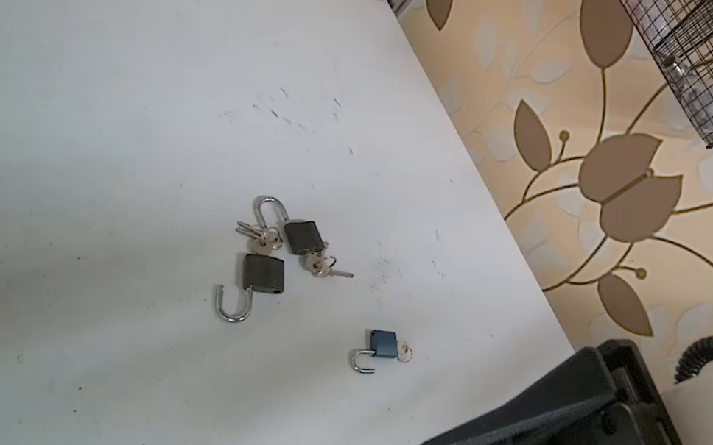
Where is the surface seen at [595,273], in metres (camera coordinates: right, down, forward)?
(0.376, 0.076, 0.710)

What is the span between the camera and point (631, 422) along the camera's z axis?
0.160 metres

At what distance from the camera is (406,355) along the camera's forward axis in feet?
1.642

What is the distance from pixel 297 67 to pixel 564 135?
397mm

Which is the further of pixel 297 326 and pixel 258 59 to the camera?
pixel 258 59

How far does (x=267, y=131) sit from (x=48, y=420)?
11.80 inches

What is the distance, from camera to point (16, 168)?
1.332ft

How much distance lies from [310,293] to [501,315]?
27.1 centimetres

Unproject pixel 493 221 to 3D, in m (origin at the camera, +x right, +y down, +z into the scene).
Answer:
(0.206, -0.001, 0.713)

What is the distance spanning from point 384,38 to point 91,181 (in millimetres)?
480

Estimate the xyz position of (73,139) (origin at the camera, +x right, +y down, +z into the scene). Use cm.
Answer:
(-19.9, -5.6, 43.8)

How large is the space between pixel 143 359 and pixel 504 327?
1.326 ft

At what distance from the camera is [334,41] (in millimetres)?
699

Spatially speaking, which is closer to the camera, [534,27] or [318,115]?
[318,115]

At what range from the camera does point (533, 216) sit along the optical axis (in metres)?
0.775

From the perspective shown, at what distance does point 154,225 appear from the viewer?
1.431 feet

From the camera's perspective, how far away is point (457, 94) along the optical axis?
2.793ft

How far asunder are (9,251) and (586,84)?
666 millimetres

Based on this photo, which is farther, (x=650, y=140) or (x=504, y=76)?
(x=504, y=76)

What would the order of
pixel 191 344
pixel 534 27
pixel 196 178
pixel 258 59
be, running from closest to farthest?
1. pixel 191 344
2. pixel 196 178
3. pixel 258 59
4. pixel 534 27

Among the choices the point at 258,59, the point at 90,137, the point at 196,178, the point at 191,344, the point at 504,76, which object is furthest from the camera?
the point at 504,76

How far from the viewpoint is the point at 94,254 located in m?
0.402

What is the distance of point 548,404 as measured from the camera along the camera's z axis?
0.530ft
